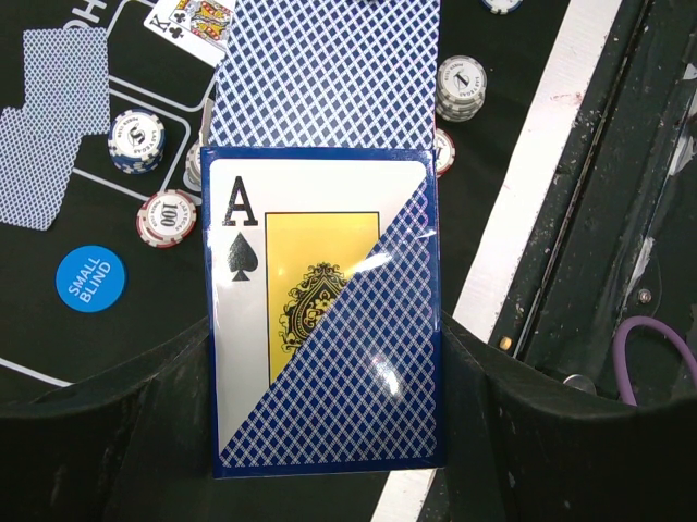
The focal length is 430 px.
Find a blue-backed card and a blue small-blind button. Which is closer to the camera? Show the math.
Blue-backed card: at (326, 77), depth ≈ 12.2 cm
Blue small-blind button: at (92, 280), depth ≈ 31.8 cm
Comparison: 12.2 < 31.8
Answer: blue-backed card
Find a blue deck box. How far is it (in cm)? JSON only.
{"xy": [326, 325], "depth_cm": 11.4}
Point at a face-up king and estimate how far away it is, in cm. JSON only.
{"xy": [192, 22], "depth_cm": 34.2}
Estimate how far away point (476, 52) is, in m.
0.36
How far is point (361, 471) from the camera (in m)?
0.12
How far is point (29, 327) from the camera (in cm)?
31.4
